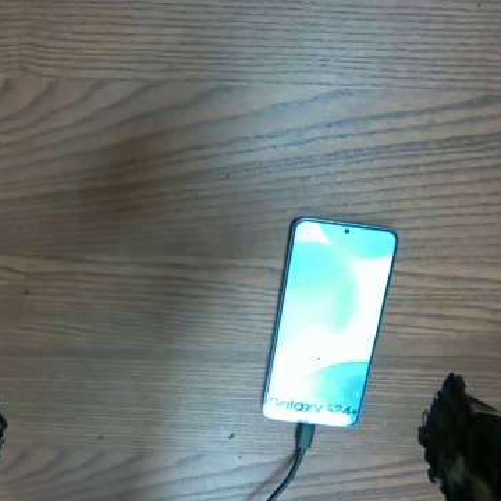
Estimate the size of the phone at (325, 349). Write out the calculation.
Real size: about 15.7 cm
Edges: (313, 423), (346, 223)
Size in the image = sqrt((346 - 313)^2 + (423 - 223)^2) = 203 px
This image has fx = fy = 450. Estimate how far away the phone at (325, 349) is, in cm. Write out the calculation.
Distance = focal length * real size / size in the image = 450 * 15.7 / 203 = 34.8 cm
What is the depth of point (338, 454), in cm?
36.7
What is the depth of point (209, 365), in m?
0.348
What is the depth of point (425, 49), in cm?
29.7
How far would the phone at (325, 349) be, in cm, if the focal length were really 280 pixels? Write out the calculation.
Distance = focal length * real size / size in the image = 280 * 15.7 / 203 = 21.7 cm
